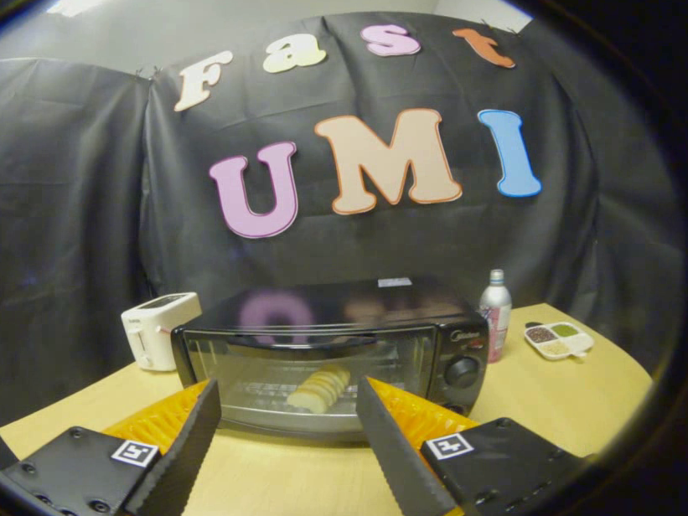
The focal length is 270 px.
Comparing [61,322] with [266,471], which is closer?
[266,471]

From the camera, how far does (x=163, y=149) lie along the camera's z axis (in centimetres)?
79.7

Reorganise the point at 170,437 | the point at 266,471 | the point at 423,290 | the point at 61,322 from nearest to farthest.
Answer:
the point at 170,437 → the point at 266,471 → the point at 423,290 → the point at 61,322

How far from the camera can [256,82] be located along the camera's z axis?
0.74 meters

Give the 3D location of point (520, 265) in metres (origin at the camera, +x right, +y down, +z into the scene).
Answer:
(0.566, 0.017, 0.738)

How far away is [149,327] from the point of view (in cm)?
45.3

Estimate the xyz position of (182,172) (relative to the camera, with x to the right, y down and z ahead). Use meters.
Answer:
(-0.557, -0.368, 0.814)

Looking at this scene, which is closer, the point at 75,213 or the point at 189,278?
the point at 75,213

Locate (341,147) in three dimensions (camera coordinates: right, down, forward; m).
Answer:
(0.006, -0.366, 0.736)

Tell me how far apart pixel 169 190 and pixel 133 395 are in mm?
782

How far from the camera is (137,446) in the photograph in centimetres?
4.9

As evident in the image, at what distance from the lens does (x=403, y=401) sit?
0.372 feet

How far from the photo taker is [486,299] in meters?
0.48

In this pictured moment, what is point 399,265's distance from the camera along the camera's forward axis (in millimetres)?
787

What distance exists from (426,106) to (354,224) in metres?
0.49

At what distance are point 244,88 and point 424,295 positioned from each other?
0.95 metres

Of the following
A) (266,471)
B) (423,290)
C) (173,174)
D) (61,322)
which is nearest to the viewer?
(266,471)

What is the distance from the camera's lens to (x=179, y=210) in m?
0.82

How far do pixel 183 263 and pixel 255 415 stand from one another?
29.92 inches

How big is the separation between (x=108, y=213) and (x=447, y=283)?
3.688ft

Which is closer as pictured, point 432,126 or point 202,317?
point 202,317

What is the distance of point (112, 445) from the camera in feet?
0.14

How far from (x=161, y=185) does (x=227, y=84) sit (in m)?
0.51
